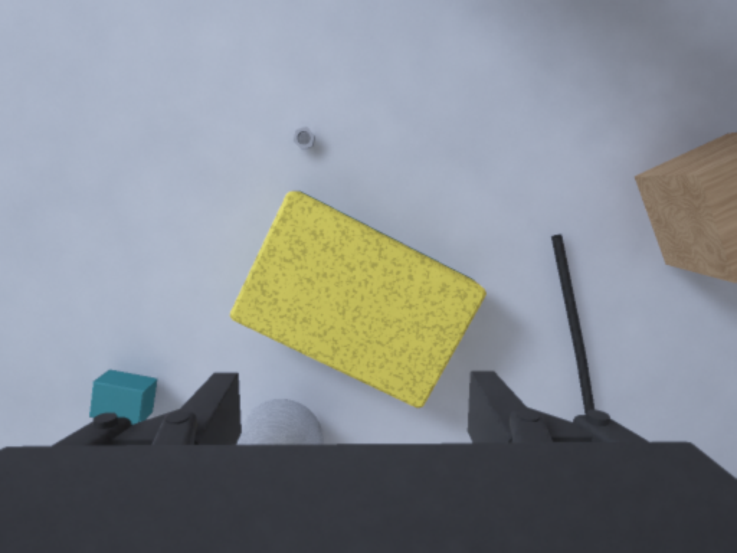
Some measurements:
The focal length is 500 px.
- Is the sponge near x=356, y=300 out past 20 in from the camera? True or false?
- False.
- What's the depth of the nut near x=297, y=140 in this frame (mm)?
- 248 mm.
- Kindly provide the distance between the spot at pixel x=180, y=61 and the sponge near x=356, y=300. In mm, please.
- 145 mm.
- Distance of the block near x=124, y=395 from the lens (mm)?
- 257 mm.
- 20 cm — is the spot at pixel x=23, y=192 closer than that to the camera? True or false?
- False.
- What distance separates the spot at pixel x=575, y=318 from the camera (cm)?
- 26.7 cm.
